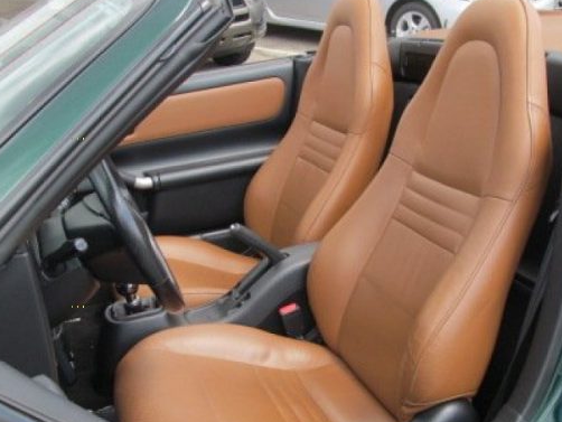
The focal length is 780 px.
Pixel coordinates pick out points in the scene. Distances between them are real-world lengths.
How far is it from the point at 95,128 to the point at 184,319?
96cm

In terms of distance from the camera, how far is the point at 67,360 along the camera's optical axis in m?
1.94

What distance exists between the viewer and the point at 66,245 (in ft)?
5.84

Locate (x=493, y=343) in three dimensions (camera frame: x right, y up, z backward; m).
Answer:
(0.46, -0.29, -1.67)

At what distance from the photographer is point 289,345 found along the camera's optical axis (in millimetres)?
2055

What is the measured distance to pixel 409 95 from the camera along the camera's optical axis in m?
2.61

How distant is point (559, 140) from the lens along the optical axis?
6.18 ft

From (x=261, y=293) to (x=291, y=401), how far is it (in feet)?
1.42

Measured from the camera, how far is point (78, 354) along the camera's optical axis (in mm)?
2374

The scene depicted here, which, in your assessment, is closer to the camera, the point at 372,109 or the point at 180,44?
the point at 180,44

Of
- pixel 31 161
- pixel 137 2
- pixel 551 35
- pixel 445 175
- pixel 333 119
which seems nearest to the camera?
pixel 31 161

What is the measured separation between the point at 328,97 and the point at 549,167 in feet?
3.84

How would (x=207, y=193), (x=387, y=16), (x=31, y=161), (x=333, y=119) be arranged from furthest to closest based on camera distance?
(x=387, y=16)
(x=207, y=193)
(x=333, y=119)
(x=31, y=161)

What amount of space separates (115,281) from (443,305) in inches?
30.9

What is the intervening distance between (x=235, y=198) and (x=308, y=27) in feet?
18.5

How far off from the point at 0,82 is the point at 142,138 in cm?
171

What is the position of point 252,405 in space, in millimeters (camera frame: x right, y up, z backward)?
(-66, -451, -1790)

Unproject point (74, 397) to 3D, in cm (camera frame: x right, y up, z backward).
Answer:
(-58, -53, -219)

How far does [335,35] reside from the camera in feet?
8.71

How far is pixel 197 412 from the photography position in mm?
1717

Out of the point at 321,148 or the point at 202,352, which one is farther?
the point at 321,148

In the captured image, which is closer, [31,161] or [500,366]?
[31,161]

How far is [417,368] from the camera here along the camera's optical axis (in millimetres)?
1611
